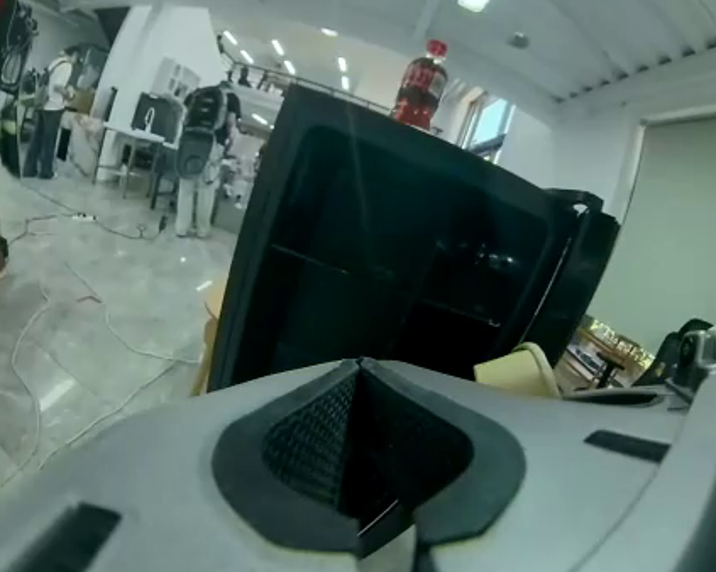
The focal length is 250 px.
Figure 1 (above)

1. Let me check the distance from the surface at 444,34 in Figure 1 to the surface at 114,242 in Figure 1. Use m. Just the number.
3.63
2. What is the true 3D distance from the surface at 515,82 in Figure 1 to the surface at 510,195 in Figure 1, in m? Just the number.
3.17
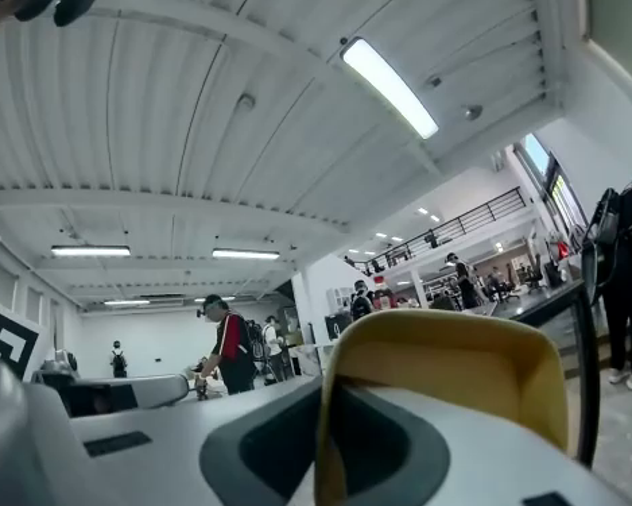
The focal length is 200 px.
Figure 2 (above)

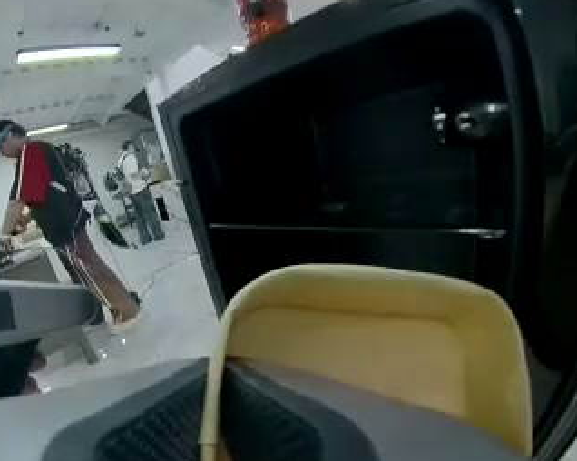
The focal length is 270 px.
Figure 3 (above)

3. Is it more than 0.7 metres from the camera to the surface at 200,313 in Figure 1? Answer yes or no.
yes
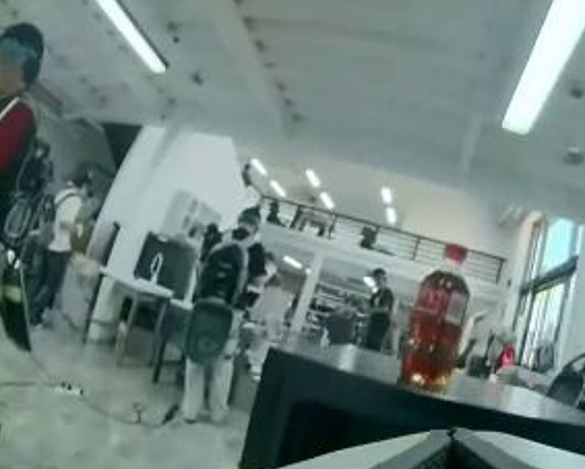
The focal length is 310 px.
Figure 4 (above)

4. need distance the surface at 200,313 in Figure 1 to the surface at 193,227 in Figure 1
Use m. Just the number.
1.34
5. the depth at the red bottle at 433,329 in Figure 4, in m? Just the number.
0.29
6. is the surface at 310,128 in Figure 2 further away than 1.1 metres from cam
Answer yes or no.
yes
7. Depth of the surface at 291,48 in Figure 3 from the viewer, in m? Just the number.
0.20
